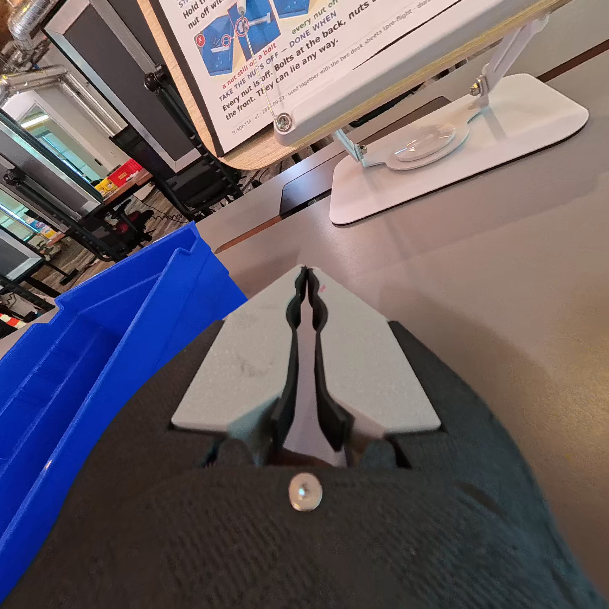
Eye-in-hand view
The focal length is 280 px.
Depth estimate for the spot at column 143, row 165, please. No need to be exact.
Around 190 centimetres.
I'd like to know which is nearer the camera: the spot at column 606, row 350 or the instruction sheet near column 299, row 29.
The spot at column 606, row 350.
Is the spot at column 364, row 269 at a shallower depth than the spot at column 530, row 439?
Nope.
